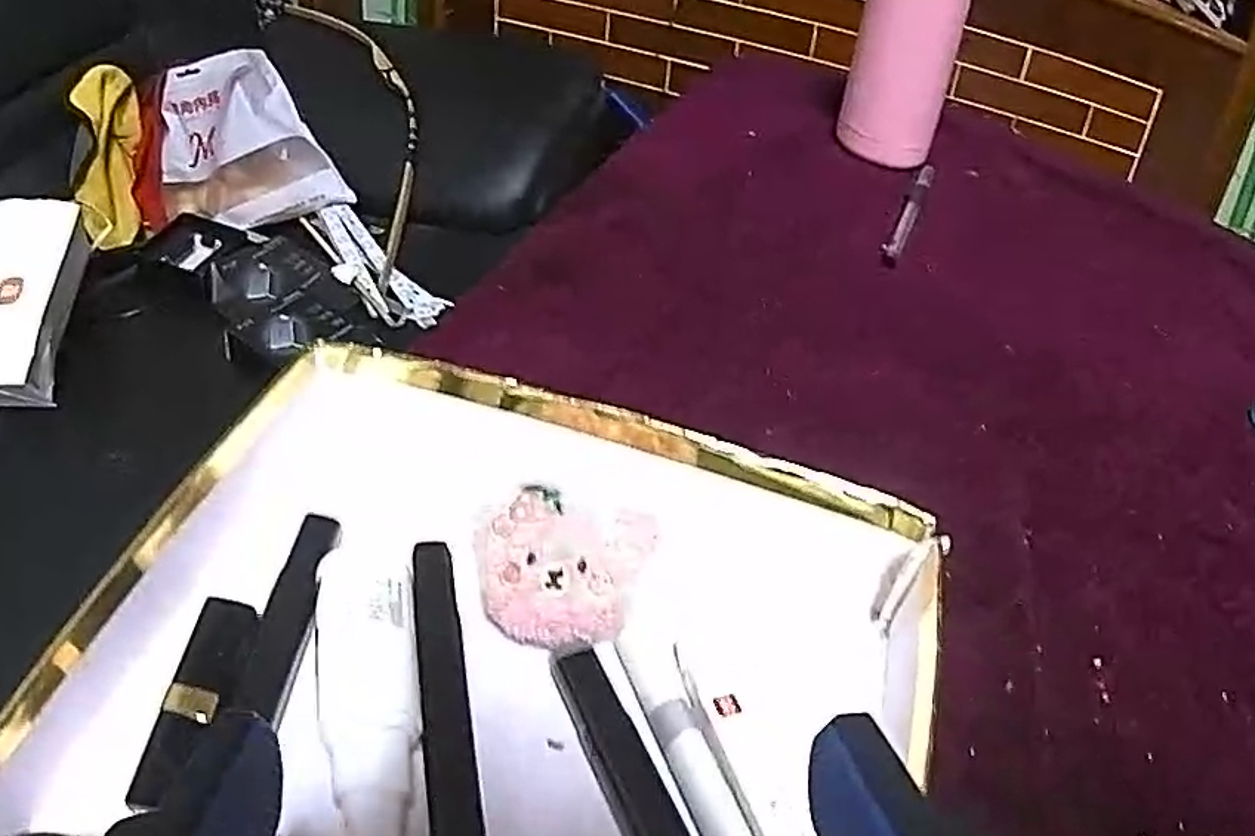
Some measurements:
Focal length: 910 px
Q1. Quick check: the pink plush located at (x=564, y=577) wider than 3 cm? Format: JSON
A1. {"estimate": true}

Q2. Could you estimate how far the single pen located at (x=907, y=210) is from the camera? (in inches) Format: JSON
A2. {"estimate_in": 20.0}

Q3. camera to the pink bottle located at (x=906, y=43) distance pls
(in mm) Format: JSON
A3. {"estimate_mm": 501}

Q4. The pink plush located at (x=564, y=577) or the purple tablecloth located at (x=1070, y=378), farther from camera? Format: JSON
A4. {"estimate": "purple tablecloth"}

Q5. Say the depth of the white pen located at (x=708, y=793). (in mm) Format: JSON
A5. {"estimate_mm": 245}

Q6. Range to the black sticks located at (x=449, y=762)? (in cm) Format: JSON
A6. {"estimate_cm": 24.3}

